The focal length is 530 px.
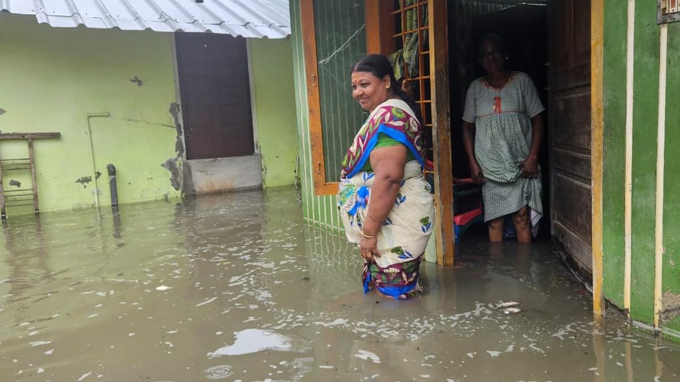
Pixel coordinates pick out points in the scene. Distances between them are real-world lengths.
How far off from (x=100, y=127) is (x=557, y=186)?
254 inches

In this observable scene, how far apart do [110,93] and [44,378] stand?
6.21 metres

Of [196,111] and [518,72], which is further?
[196,111]

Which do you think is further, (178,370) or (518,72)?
(518,72)

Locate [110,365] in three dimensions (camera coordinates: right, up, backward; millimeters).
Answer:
(-1068, -816, -2449)

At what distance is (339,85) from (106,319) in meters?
2.71

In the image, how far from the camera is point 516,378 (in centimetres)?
214

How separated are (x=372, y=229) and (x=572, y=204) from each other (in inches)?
61.9

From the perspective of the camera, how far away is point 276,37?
7453mm

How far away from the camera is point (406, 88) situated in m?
3.82

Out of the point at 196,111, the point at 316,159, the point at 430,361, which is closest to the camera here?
the point at 430,361

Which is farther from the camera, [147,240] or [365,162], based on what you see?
[147,240]

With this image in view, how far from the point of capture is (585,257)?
126 inches

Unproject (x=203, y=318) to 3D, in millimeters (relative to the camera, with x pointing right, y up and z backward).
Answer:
(-778, -728, -3002)

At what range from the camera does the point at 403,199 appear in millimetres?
2928

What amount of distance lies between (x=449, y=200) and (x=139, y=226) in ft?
12.6

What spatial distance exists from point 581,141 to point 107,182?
673 centimetres

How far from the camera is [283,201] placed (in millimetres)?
7301

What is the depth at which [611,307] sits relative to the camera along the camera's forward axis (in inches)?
103

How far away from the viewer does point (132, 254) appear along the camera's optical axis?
4.60 metres

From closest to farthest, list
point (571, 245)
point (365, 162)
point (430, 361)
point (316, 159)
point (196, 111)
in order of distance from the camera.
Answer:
point (430, 361) < point (365, 162) < point (571, 245) < point (316, 159) < point (196, 111)

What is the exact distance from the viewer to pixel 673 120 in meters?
2.16

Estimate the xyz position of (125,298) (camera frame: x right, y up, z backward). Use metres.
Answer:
(-1.40, -0.70, -3.42)
